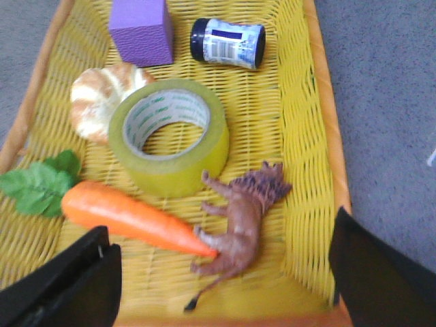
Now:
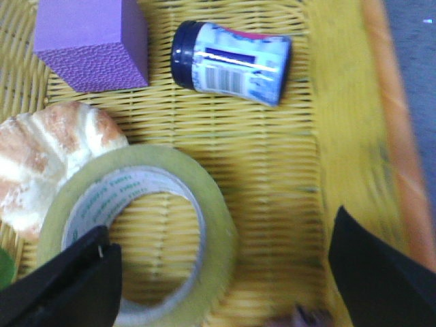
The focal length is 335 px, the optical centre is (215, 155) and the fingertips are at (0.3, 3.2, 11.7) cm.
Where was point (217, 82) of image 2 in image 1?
[218, 52]
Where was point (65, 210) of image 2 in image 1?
[124, 111]
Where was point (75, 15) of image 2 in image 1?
[134, 10]
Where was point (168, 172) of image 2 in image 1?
[188, 91]
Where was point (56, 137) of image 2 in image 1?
[118, 78]
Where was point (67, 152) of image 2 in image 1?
[123, 89]
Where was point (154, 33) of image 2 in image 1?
[177, 34]
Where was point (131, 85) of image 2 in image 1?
[161, 62]
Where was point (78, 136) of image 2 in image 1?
[130, 79]
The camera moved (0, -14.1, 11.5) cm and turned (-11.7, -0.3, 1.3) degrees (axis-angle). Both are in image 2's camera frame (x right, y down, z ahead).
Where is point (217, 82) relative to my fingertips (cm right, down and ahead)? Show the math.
Same point in image 1: (218, 52)
Lens distortion: small
With the camera's turn undone = (218, 52) rotated by (11.7, 0.3, -1.3) degrees = (217, -29)
Disparity in y = -29 - 82 = -111 px
Pixels from centre = -29 - 155 = -184 px
Depth = (focal length × move down - pixels from centre × move ahead) / disparity = (335 × (-14.1) - (-184) × 11.5) / (-111) = (-4723.5 - (-2116)) / (-111) = -2607.5 / (-111) = 23.5 cm
Right of the camera = (x - centre x) × depth / focal length = (217 - 215) × 23.5 / 335 = 0.1 cm
Down from the camera = (y - centre y) × depth / focal length = (82 - 155) × 23.5 / 335 = -5.1 cm
From the fingertips = (right, down, depth) - fingertips = (0.1, -5.1, 23.5) - (0.3, 3.2, 11.7) = (-0.2, -8.3, 11.8) cm
If I closed now, would that point be between the fingertips? no
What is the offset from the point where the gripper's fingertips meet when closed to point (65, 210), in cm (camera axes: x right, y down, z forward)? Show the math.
Same point in image 1: (124, 111)
Lens distortion: small
With the camera's turn undone = (124, 111) rotated by (11.7, 0.3, -1.3) degrees = (120, 41)
Disparity in y = 41 - 210 = -169 px
Pixels from centre = 41 - 155 = -114 px
Depth = (focal length × move down - pixels from centre × move ahead) / disparity = (335 × (-14.1) - (-114) × 11.5) / (-169) = (-4723.5 - (-1311)) / (-169) = -3412.5 / (-169) = 20.2 cm
Right of the camera = (x - centre x) × depth / focal length = (65 - 215) × 20.2 / 335 = -9.0 cm
Down from the camera = (y - centre y) × depth / focal length = (210 - 155) × 20.2 / 335 = 3.3 cm
From the fingertips = (right, down, depth) - fingertips = (-9.0, 3.3, 20.2) - (0.3, 3.2, 11.7) = (-9.3, 0.1, 8.5) cm
If I closed now, would that point be between the fingertips? no
